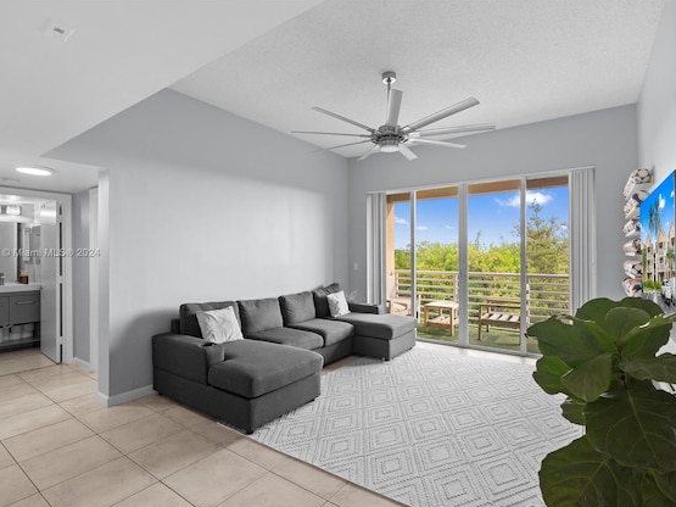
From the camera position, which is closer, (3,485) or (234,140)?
(3,485)

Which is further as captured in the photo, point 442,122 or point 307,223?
point 307,223

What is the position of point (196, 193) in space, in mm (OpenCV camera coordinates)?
(-1587, -674, 4158)

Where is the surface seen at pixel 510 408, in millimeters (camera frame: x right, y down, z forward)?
(1575, 1417, 3409)

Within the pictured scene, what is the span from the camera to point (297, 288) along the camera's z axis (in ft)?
18.8

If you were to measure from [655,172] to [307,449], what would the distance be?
3.58 m

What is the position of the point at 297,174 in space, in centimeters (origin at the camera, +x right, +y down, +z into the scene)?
(-62, -120, 568)

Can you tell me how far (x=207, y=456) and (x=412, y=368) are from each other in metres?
2.68

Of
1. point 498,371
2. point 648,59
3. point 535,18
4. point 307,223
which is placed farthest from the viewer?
point 307,223

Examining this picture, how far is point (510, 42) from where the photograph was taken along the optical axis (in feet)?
10.0

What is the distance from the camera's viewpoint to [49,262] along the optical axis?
4.89 metres

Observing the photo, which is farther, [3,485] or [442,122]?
[442,122]

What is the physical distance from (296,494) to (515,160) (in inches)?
190

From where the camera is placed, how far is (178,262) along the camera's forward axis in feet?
13.0

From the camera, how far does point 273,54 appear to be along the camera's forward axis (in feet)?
10.6

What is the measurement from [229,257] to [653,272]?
13.2 feet

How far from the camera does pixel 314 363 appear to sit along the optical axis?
3427 millimetres

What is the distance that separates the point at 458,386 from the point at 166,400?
116 inches

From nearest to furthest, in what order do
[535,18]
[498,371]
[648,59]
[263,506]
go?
1. [263,506]
2. [535,18]
3. [648,59]
4. [498,371]

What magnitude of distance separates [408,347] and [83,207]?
15.1 feet

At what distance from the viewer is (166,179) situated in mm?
3874

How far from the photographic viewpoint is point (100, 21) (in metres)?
1.28

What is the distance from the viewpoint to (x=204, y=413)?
3273 millimetres
